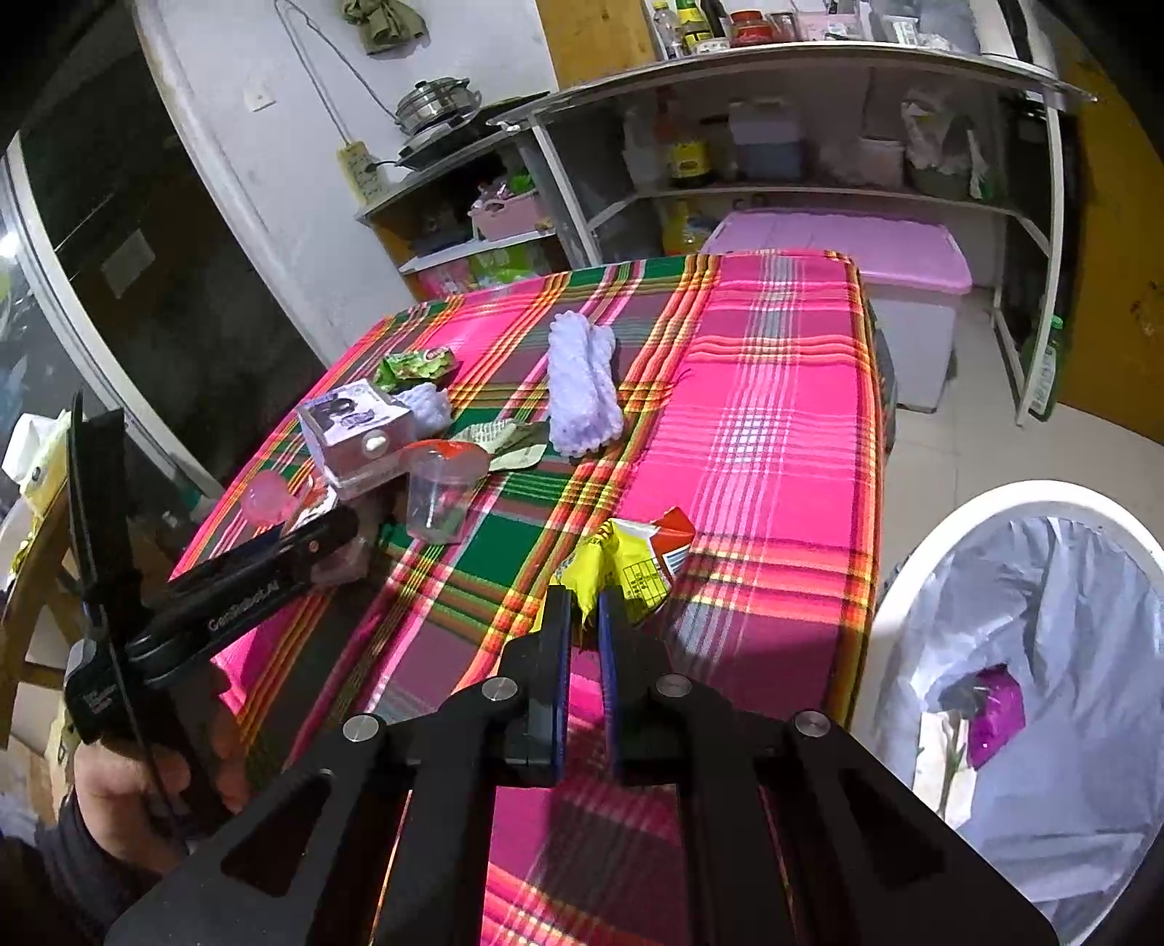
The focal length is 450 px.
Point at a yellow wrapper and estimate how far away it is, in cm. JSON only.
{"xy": [625, 564], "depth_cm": 13.0}
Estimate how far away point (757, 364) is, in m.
0.22
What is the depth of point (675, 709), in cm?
7.2
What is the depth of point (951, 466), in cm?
62.9
